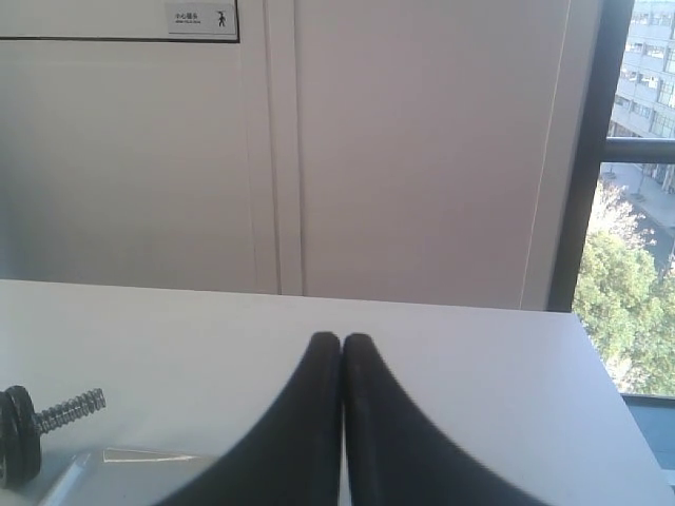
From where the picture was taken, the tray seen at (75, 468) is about 54.2 centimeters away.
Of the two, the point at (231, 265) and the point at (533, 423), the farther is the point at (231, 265).
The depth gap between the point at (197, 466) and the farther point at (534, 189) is 54.8 centimeters.
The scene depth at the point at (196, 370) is 68.3 centimeters.
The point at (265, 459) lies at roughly 7.2 centimeters from the camera.
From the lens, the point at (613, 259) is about 126.1 centimeters away.
